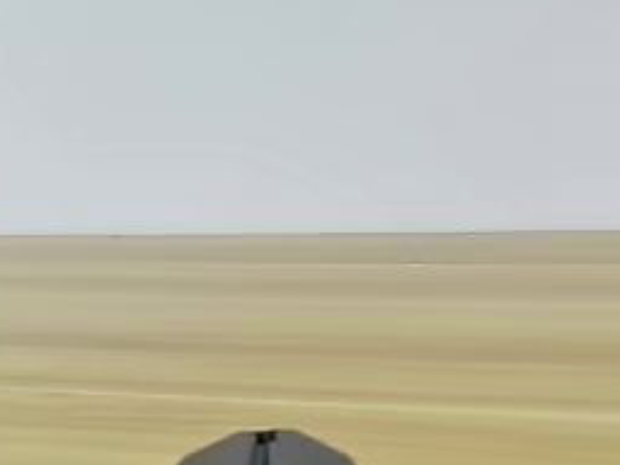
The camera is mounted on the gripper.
<question>Would the surface at (76, 405) be farther from the viewpoint than the surface at (238, 127)? Write 1 for yes and 0 for no.</question>
<answer>0</answer>
<question>What is the distance between the surface at (613, 15) and the surface at (536, 30), measured point to point, in cm? Roughly is fine. Number only.</question>
<answer>5</answer>
<question>what depth is the surface at (136, 59) at
I need it in cm. Roughly is fine. Number only.</question>
<answer>58</answer>
<question>What distance separates the surface at (613, 15) from the camera, in cm? Roughly is fine. Number only.</question>
<answer>53</answer>
